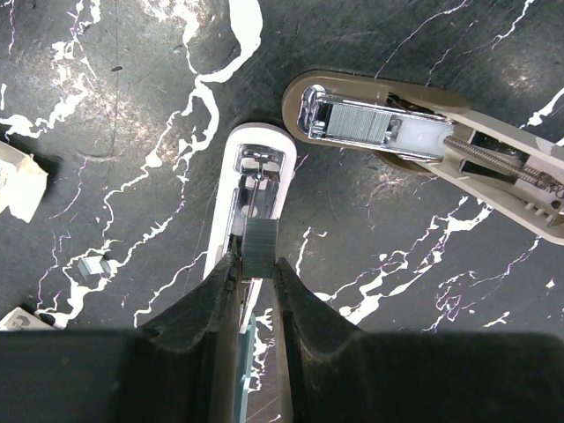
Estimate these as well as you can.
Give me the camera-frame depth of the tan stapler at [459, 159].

It's roughly 14.0 centimetres from the lens.

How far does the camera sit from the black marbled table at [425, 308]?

Looks like 22.3 centimetres.

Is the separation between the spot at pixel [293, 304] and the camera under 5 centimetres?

no

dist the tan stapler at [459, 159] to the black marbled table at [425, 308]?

11.3 centimetres or so.

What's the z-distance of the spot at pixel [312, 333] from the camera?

It's about 7.3 centimetres away.

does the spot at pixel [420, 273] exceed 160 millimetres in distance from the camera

yes

